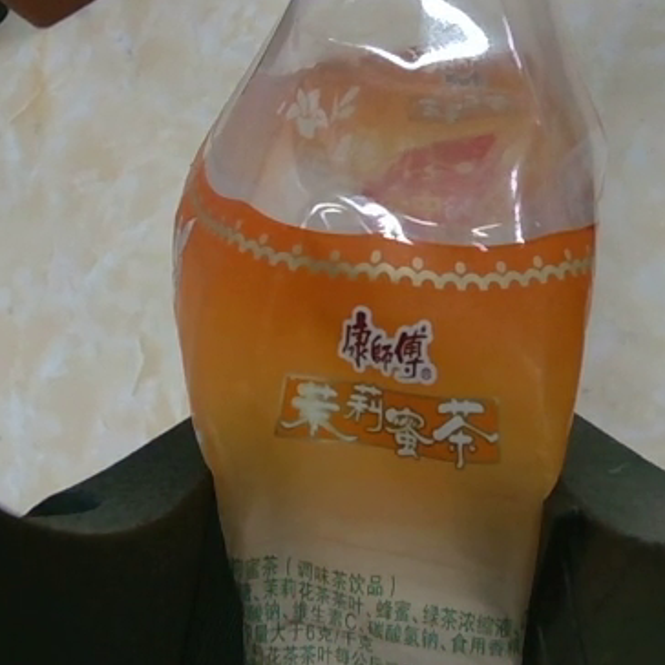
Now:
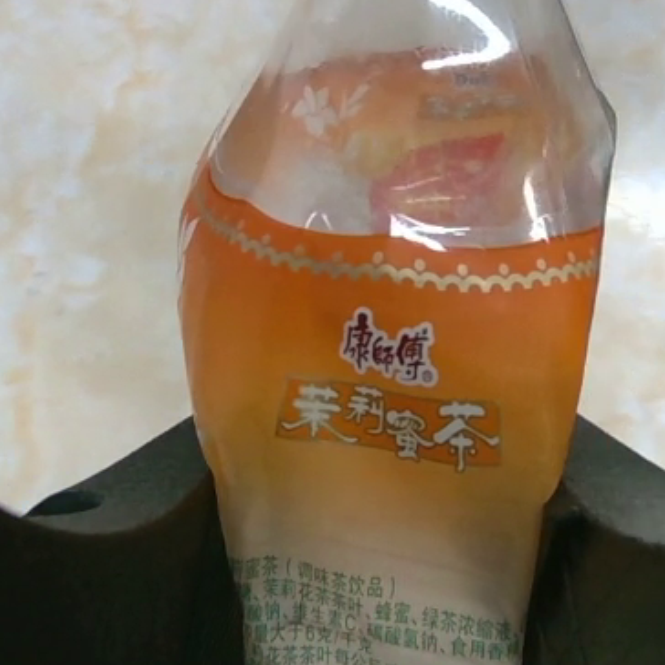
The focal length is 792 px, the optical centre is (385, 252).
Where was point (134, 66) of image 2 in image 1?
hidden
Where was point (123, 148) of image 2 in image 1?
hidden
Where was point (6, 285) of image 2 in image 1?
hidden
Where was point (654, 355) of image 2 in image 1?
out of view
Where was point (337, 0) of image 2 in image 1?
moved
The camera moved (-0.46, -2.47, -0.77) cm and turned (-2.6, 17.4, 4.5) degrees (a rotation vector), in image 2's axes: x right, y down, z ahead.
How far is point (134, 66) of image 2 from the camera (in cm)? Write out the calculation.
In image 1: hidden, so can't triangulate
Depth ≈ 34.4 cm
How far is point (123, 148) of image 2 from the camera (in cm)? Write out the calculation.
In image 1: hidden, so can't triangulate
Depth ≈ 33.6 cm
